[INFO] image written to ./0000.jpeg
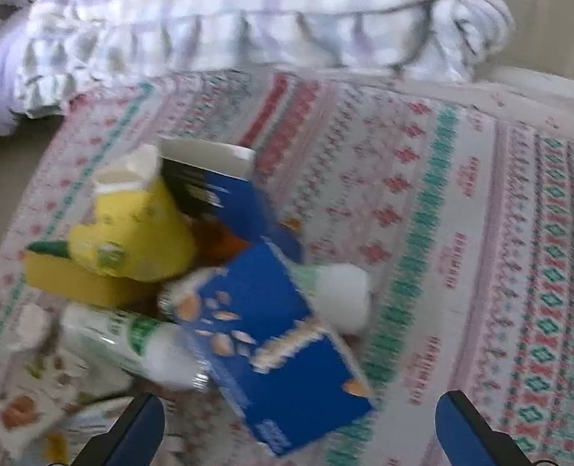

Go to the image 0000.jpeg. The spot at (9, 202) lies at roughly 899 millimeters from the camera.
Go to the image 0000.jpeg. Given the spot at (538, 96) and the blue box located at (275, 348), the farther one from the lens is the spot at (538, 96).
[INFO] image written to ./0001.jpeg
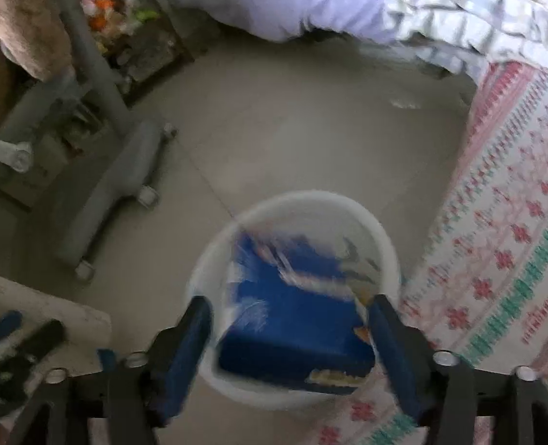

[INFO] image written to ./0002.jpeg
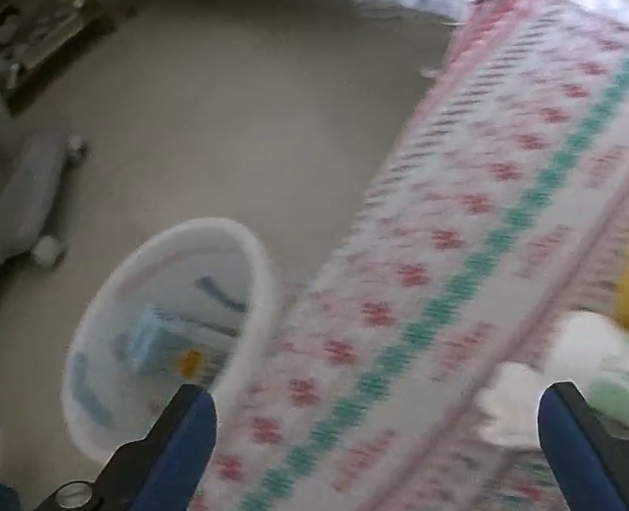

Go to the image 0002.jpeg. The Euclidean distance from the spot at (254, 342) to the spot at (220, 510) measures 92 millimeters.
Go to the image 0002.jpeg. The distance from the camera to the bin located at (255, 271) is 300 millimeters.
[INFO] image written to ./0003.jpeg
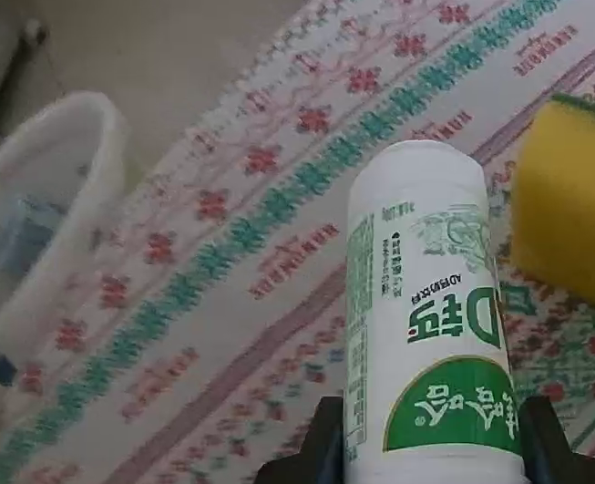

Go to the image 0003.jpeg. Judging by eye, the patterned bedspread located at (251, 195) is 230 millimeters from the camera.
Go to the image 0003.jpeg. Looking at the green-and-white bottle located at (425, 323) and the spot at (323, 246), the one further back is the spot at (323, 246).
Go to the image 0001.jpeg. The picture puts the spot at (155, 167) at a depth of 925 millimeters.
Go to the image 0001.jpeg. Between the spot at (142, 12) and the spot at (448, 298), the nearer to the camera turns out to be the spot at (448, 298).
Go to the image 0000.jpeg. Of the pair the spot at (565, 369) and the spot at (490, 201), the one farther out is the spot at (490, 201).
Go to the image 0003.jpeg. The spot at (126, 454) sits 196 millimeters from the camera.
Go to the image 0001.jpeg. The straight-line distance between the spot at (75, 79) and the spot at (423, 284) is 948 millimeters.
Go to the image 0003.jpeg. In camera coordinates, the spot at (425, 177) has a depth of 130 millimeters.
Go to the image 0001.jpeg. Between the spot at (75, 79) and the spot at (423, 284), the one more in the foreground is the spot at (423, 284).
